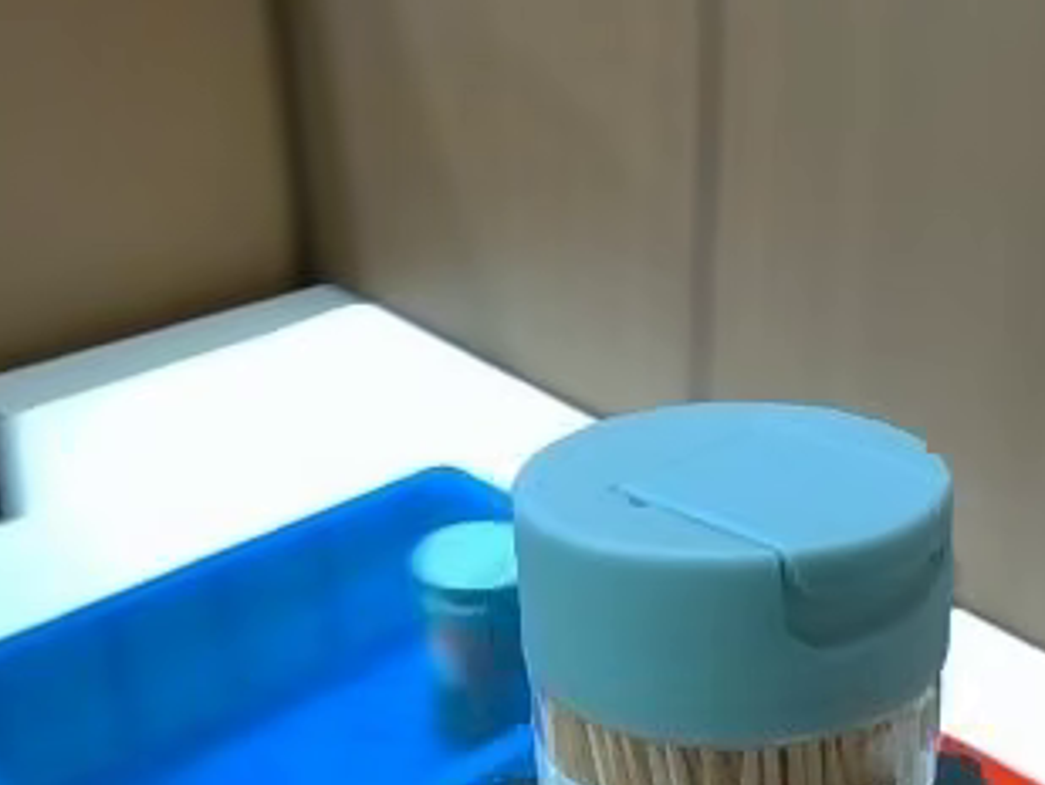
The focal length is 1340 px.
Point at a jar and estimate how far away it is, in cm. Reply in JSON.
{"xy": [735, 566], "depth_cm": 12.1}
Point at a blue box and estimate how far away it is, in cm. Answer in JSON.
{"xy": [211, 779], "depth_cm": 51.7}
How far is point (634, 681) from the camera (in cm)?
12.4
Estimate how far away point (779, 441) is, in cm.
14.4
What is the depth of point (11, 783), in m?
0.485
